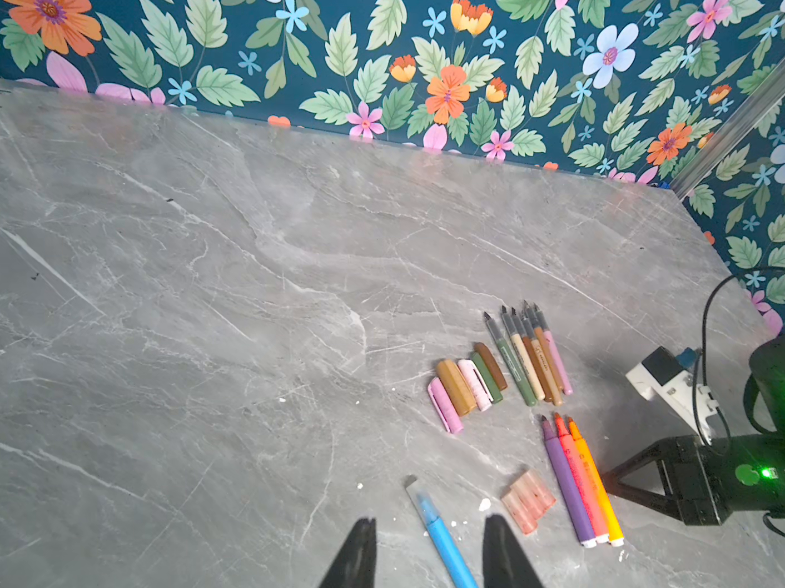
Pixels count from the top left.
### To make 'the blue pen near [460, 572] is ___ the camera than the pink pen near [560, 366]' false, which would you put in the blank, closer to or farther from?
farther from

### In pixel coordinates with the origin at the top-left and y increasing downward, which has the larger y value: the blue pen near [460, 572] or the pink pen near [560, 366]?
the blue pen

